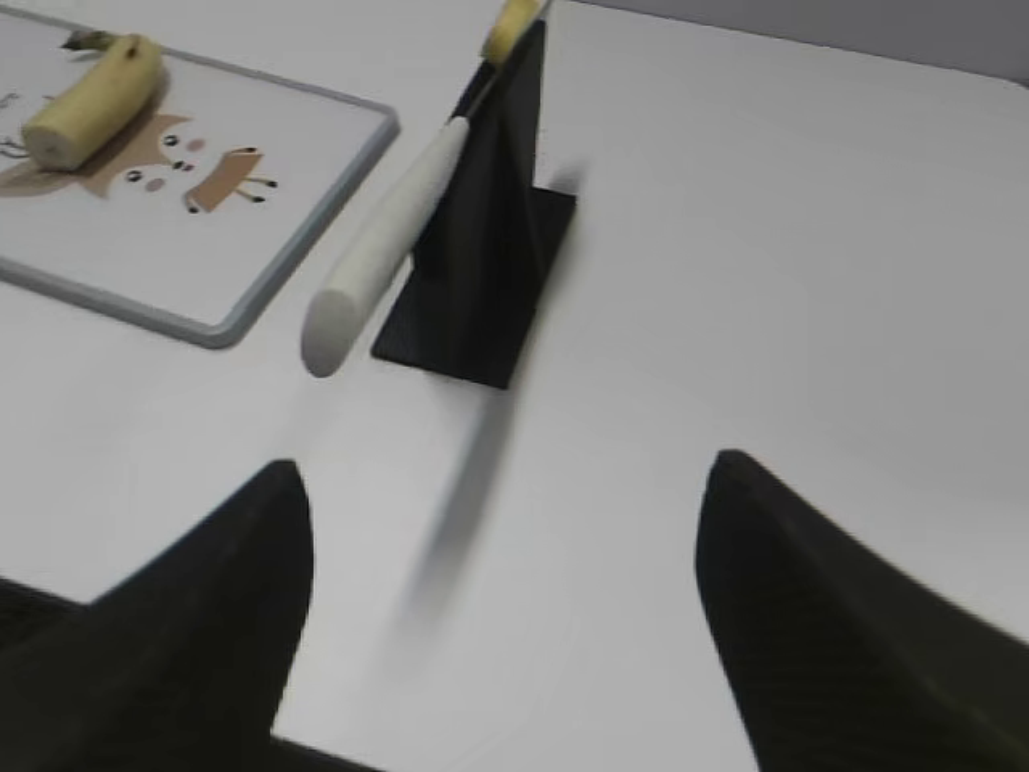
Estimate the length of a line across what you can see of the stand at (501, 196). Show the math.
Actual size ≈ 17.9 cm
Edges: (439, 373), (541, 87)
Apparent size = sqrt((541 - 439)^2 + (373 - 87)^2) = 304 px
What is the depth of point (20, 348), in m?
0.429
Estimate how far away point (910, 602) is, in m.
0.081
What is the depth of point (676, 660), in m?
0.347
